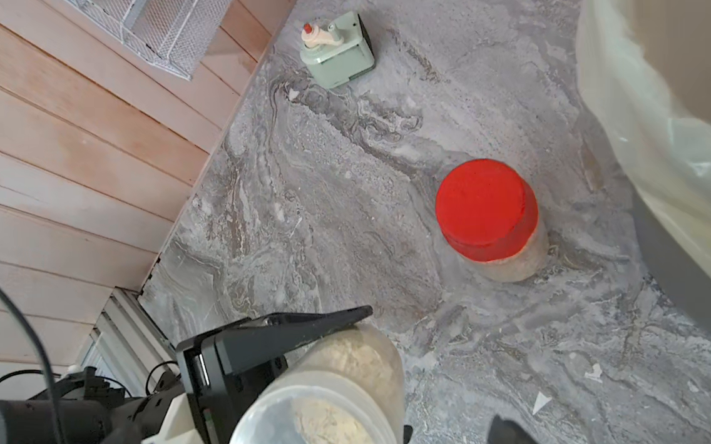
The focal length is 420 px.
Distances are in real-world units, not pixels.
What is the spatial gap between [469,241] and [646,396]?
0.611 feet

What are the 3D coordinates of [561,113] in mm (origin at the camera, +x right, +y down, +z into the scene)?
(205, -103, 439)

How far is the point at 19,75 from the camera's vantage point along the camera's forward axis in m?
0.506

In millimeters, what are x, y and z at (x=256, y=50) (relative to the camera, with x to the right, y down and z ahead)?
(-185, -293, 746)

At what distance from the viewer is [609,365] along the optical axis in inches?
14.40

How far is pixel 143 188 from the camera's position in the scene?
689 mm

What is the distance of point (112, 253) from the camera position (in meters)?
0.691

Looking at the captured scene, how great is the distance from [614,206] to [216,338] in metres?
0.358

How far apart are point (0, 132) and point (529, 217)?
63.5cm

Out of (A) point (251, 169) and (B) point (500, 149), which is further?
(A) point (251, 169)

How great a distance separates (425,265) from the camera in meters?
0.461

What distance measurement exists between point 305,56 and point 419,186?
0.728ft

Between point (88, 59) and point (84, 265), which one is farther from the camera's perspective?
point (84, 265)

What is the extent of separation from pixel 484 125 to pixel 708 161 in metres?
0.361

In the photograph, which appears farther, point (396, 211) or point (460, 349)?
point (396, 211)

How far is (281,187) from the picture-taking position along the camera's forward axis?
0.590 meters

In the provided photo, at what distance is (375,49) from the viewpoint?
579 mm

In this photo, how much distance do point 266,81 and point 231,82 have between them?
0.102 m

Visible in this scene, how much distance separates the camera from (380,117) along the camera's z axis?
0.543 m

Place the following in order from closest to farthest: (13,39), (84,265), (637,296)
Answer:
(637,296) < (13,39) < (84,265)

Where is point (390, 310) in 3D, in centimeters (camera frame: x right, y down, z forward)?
(3.5, 8.9, 46.5)

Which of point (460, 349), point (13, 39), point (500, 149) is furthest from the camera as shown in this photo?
point (13, 39)

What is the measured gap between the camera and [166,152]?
69.5cm
